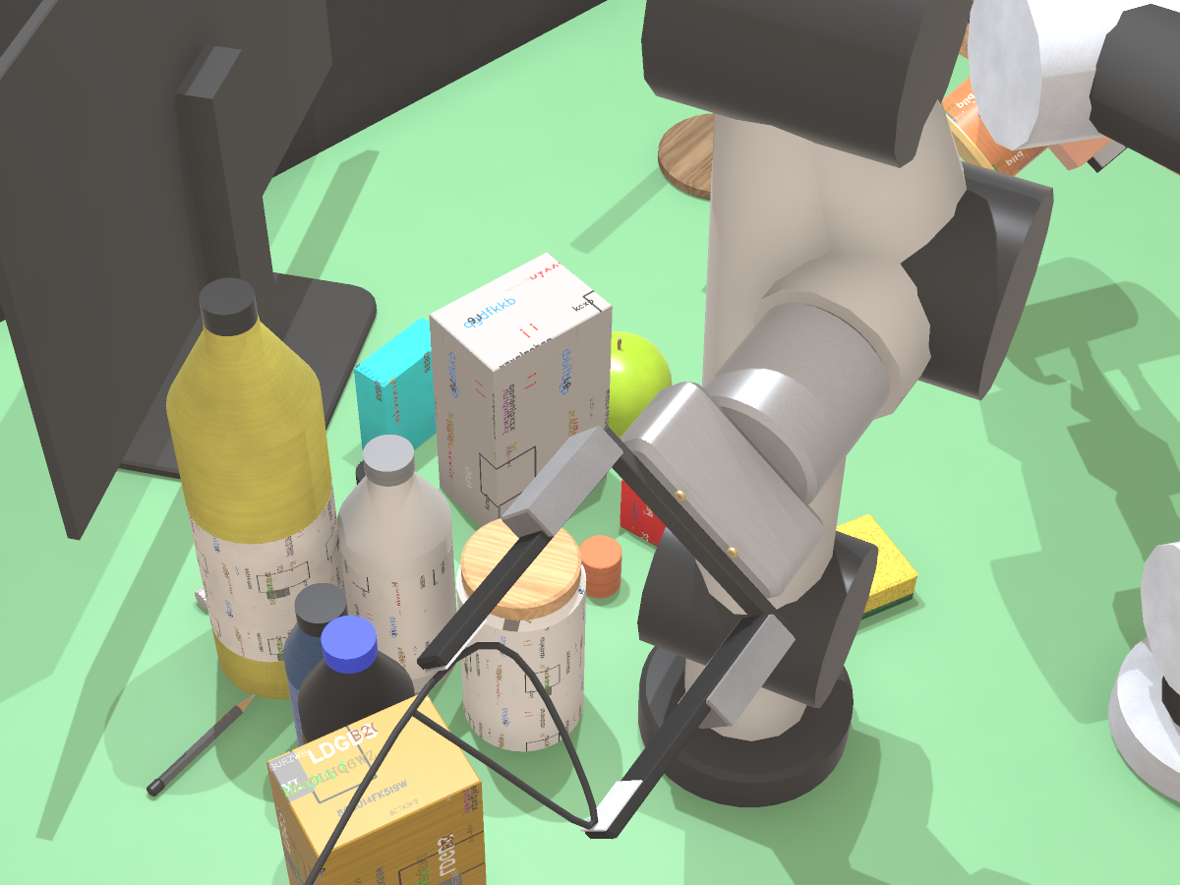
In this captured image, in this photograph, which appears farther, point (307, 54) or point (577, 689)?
point (307, 54)

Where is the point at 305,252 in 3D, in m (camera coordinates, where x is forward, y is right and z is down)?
(1.525, -0.229, -0.153)

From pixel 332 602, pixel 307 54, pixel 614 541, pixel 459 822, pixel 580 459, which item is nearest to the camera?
pixel 580 459

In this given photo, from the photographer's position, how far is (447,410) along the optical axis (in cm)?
127.8

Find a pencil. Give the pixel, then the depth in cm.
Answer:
[198, 747], 118.9 cm

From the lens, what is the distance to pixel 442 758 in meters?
0.99

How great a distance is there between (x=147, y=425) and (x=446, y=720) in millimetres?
340

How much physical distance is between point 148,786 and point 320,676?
0.19 metres

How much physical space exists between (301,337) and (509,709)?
1.344 ft

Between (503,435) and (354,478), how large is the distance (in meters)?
0.16

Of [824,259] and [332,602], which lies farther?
[332,602]

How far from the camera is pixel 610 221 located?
155.7 centimetres

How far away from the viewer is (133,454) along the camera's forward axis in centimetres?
135.7

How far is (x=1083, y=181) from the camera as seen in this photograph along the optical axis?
1603 mm

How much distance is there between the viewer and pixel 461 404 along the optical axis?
4.121ft

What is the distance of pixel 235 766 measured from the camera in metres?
1.19

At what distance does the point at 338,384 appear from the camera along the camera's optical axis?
140.8 centimetres

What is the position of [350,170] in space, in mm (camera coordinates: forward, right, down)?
(1598, -202, -229)

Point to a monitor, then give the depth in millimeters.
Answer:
(150, 215), 1202 millimeters
